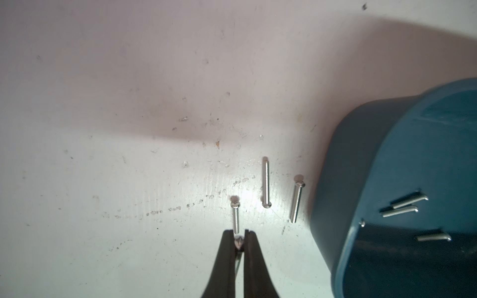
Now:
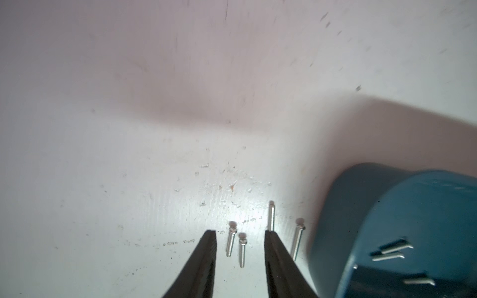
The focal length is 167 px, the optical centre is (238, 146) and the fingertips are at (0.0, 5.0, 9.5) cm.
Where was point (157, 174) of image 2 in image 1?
[128, 134]
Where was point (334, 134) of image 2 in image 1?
[335, 70]
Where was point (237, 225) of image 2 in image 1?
[227, 187]
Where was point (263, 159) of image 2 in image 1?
[252, 108]
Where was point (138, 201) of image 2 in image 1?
[111, 167]
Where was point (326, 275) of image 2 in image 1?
[329, 237]
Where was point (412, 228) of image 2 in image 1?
[427, 178]
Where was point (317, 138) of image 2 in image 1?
[315, 76]
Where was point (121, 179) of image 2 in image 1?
[87, 143]
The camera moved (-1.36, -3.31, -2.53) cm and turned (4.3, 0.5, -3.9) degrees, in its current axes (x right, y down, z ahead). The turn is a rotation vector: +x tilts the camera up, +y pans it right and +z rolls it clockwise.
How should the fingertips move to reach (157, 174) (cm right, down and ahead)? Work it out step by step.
Match in image 1: (128, 134)
Lens distortion: small
Without the rotation = (128, 134) rotated by (-4.3, -0.5, 3.9) degrees = (127, 139)
Disparity in y = 139 − 174 = -35 px
Pixels from centre = 139 − 146 = -7 px
Depth = (focal length × move down − pixels from centre × move ahead) ÷ disparity = (167 × (-3.31) − (-7) × (-2.53)) ÷ (-35) = (-552.77 − 17.71) ÷ (-35) = -570.48 ÷ (-35) = 16.3 cm
Right of the camera ≈ -8.0 cm
Down from the camera ≈ 2.6 cm
From the fingertips = (right, down, depth) − fingertips = (-8.0, 2.6, 16.3) − (0.0, 5.0, 9.5) = (-8.0, -2.4, 6.8) cm
Would closing now pinch that exact spot? no
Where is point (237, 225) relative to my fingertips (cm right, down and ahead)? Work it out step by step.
Match in image 1: (227, 187)
Lens distortion: small, but non-square pixels can throw off triangulation
Depth ≈ 18.4 cm
Right of the camera ≈ -0.1 cm
Down from the camera ≈ 8.1 cm
From the fingertips = (right, down, depth) − fingertips = (-0.1, 8.1, 18.4) − (0.0, 5.0, 9.5) = (-0.1, 3.1, 8.9) cm
Would closing now pinch that exact spot? no
